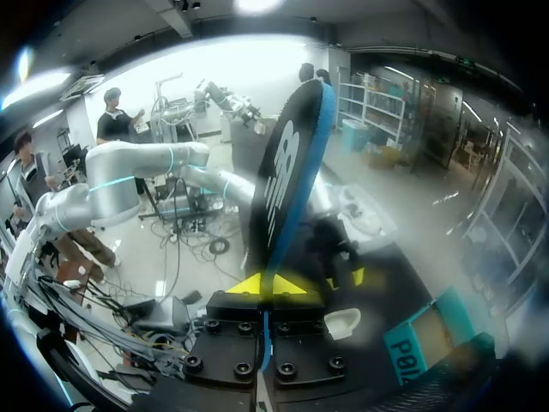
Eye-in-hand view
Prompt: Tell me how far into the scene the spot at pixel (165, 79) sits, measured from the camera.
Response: 1.32 m

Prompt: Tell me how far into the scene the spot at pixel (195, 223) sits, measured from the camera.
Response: 1.90 m

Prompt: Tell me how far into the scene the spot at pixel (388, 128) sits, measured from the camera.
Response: 2.77 m

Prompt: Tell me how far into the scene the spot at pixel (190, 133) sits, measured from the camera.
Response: 3.85 m

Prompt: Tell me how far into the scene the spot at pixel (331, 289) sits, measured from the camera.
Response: 0.58 m

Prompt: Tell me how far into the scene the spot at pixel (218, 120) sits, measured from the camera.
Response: 4.45 m

